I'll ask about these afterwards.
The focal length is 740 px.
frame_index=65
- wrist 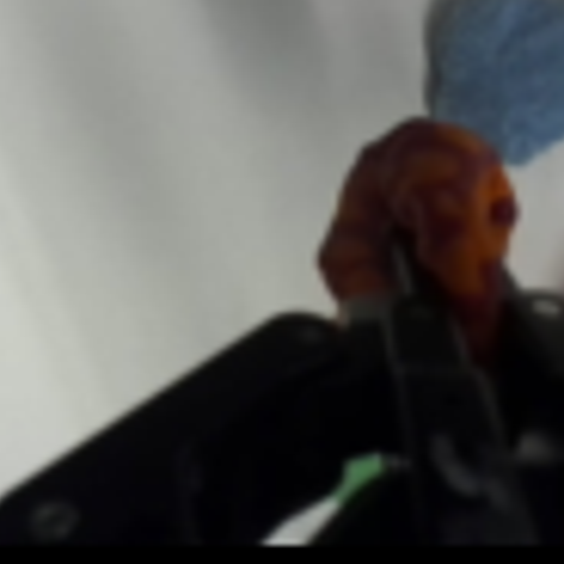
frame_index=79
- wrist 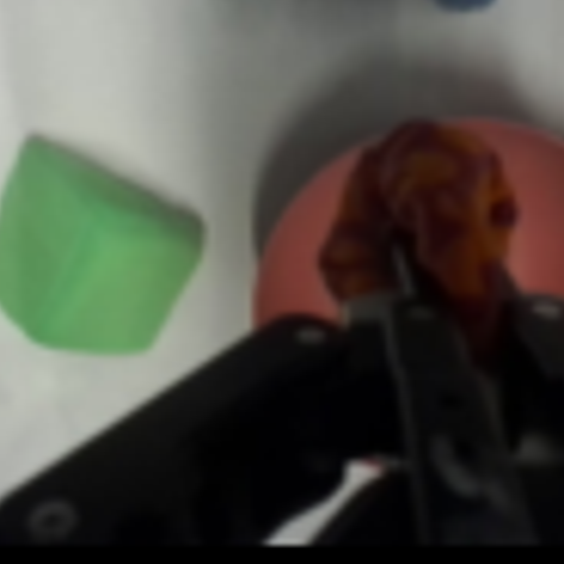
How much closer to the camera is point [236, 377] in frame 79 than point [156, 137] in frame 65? 254 millimetres
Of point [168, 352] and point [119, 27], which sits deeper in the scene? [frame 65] point [168, 352]
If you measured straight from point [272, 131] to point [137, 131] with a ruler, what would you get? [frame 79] 66 millimetres
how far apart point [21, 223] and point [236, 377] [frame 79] 278 millimetres
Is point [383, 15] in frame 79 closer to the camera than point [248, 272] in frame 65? yep
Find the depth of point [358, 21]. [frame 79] 335 millimetres
